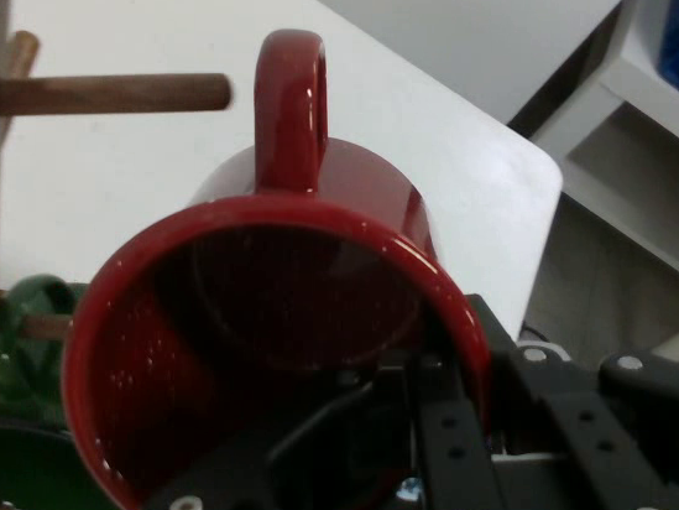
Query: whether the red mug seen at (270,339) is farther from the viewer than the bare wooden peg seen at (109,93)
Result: Yes.
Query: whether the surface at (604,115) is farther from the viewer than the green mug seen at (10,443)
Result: Yes.
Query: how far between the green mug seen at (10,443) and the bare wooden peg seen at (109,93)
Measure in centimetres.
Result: 16.9 centimetres.
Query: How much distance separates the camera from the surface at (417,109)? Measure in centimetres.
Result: 72.0 centimetres.
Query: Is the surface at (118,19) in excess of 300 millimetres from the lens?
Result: Yes.
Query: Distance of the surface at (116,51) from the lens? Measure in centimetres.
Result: 60.1 centimetres.
